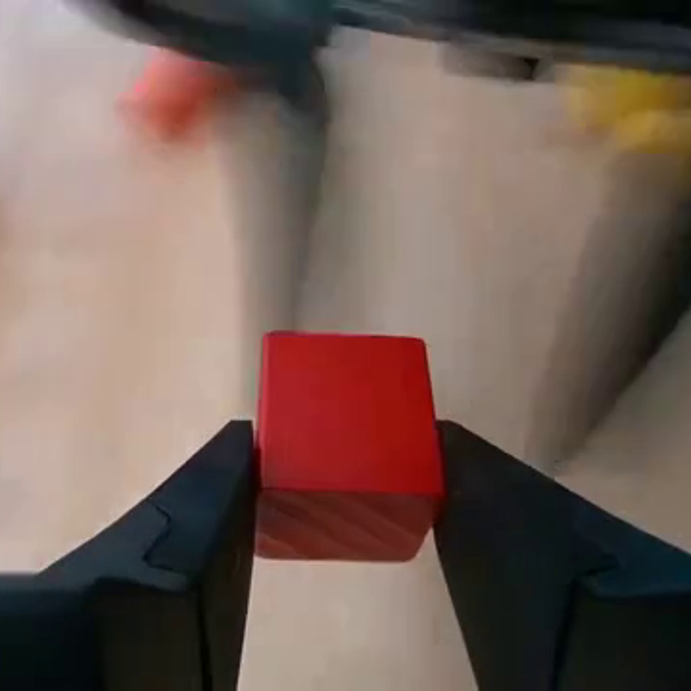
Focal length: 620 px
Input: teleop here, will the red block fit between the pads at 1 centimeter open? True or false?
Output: false
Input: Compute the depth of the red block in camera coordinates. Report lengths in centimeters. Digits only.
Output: 9.5
